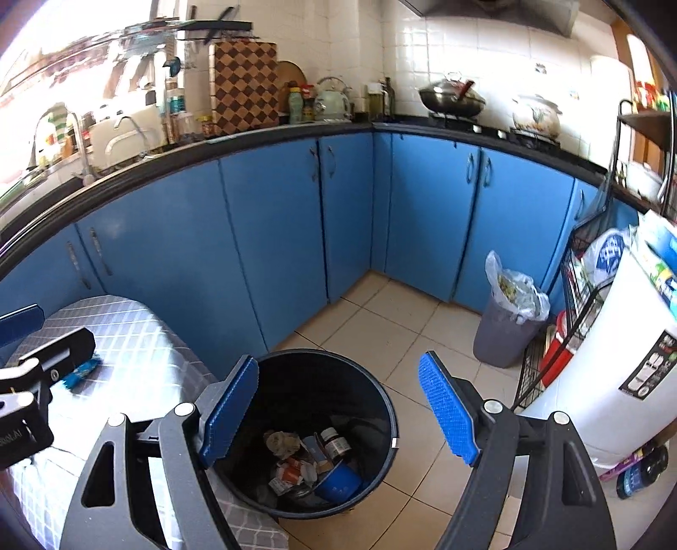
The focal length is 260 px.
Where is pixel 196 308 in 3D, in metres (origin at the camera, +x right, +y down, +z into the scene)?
(-0.385, 0.058, 0.635)

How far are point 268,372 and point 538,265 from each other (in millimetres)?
1023

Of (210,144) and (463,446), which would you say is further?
(210,144)

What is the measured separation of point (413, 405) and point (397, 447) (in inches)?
25.50

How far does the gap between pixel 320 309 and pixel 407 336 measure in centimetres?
39.8

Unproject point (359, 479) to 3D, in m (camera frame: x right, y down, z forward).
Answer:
(0.035, 0.320, 0.346)

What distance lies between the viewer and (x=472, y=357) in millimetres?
938

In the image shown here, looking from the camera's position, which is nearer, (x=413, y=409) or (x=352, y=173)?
(x=413, y=409)

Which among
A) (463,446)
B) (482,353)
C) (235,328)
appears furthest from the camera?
(482,353)

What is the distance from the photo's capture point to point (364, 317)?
1.162m

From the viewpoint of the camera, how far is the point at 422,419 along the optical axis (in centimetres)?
75.5

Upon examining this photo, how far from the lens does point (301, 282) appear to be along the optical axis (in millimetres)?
972

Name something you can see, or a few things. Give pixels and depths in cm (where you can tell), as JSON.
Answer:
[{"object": "white appliance", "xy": [614, 360]}, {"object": "plastic bag", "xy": [525, 302], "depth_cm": 72.3}, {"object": "wire rack", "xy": [571, 339]}, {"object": "black trash bin", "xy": [381, 406], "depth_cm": 29.3}]

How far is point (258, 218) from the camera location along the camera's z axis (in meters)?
0.704

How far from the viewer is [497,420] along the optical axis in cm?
6.2

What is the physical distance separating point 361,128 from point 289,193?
0.436 meters

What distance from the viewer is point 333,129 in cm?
78.4

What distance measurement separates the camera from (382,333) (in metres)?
1.078
